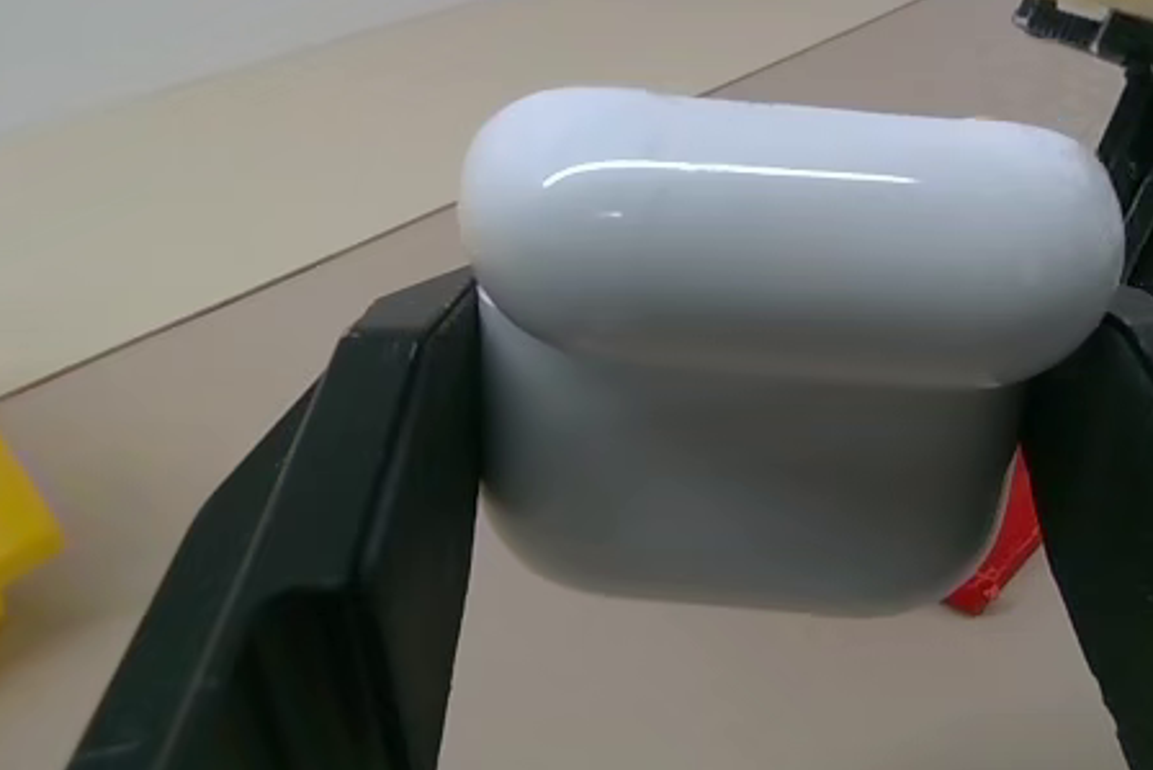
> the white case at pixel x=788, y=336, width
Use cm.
4.6
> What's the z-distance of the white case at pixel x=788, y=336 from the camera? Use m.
0.076
